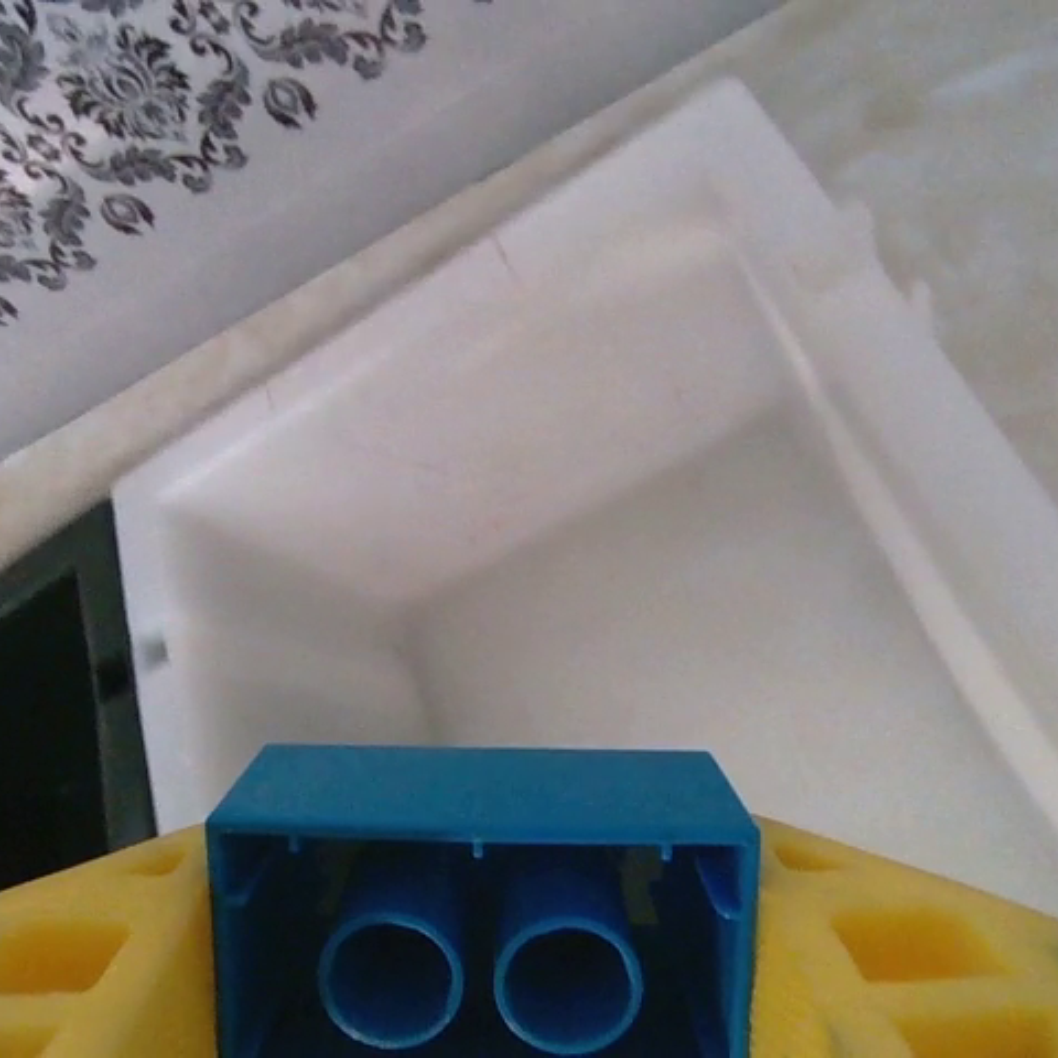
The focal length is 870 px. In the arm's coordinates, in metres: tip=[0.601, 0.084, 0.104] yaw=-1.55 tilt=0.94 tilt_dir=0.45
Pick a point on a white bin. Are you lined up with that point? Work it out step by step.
White bin: at (638, 508)
Spot straight below the gripper: (467, 865)
Gap right in the image ≈ -0.002 m
Gap up in the image ≈ 0.073 m
Image right, in the arm's axes = (cos(yaw), sin(yaw)) = (cos(-1.55), sin(-1.55)) = (0.021, -1.000)
Image up, in the arm's axes = (-sin(yaw), cos(yaw)) = (1.000, 0.021)
Move = gap right · image right + gap up · image up = -0.002 · (0.021, -1.000) + 0.073 · (1.000, 0.021) = (0.073, 0.004) m
Goal = tip + move = (0.601, 0.084) + (0.073, 0.004) = (0.674, 0.088) m
Length of the move = √(0.073² + 0.004²) = 0.073 m
Lined up (within 0.02 m)? 0.073 ≥ 0.02, so no
